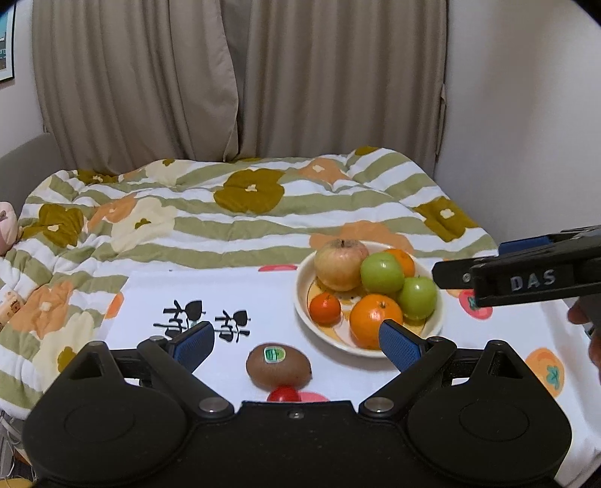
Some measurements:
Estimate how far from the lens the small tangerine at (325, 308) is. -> About 31.9 cm
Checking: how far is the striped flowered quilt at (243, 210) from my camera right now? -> About 91.0 cm
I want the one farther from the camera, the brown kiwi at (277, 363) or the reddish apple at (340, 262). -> The reddish apple
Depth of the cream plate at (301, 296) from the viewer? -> About 34.6 cm
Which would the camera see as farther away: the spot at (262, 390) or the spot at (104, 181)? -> The spot at (104, 181)
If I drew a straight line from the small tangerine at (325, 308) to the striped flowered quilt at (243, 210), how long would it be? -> About 66.4 cm
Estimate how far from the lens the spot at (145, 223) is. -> About 84.4 cm
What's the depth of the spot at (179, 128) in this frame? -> About 113.2 cm
